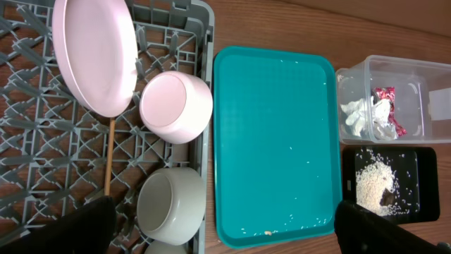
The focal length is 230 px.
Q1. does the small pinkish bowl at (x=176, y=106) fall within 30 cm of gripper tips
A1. Yes.

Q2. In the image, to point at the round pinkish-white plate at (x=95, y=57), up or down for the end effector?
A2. Up.

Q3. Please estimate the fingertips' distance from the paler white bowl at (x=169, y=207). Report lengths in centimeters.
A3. About 23.6 cm.

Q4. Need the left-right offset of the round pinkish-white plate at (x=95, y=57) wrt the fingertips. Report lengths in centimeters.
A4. 18.1 cm to the left.

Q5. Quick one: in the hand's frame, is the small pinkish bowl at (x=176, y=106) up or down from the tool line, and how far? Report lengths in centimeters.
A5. 4.6 cm down.

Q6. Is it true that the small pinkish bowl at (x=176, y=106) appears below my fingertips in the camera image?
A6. No.

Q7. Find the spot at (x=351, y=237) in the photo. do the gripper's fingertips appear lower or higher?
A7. Higher.

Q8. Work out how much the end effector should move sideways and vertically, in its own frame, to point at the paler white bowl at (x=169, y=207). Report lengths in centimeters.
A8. 7.6 cm to the left, then 15.9 cm down.

